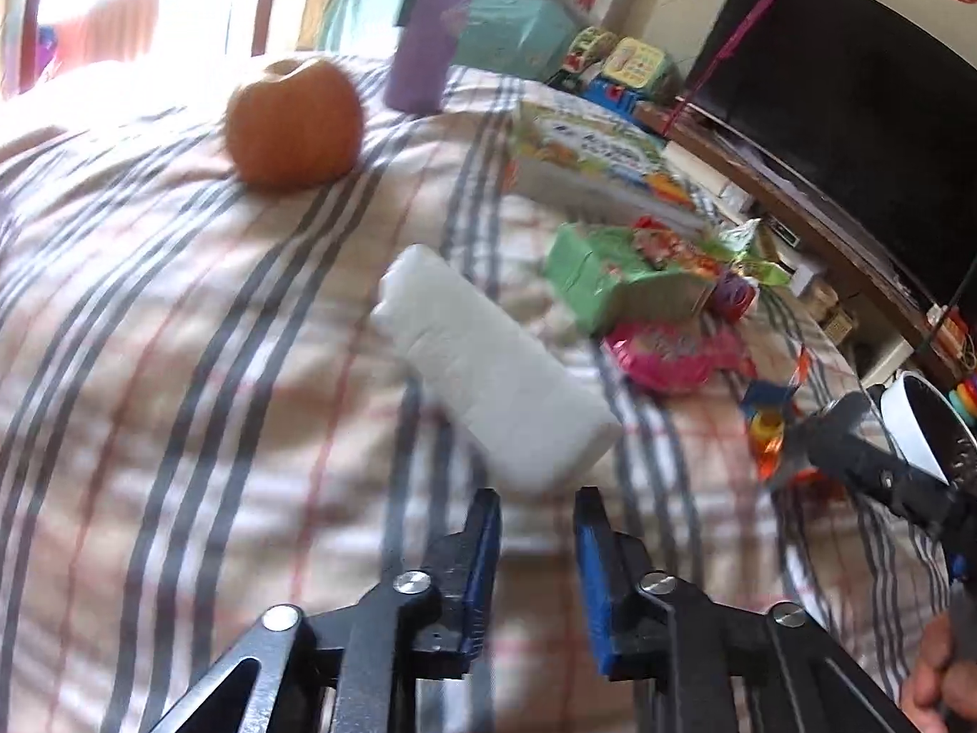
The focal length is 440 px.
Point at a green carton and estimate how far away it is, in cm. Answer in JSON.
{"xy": [594, 266], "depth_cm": 19.6}
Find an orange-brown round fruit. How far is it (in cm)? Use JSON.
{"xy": [293, 127], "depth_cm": 18.4}
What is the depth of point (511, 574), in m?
0.123
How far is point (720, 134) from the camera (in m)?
1.238
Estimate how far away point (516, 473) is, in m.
0.123
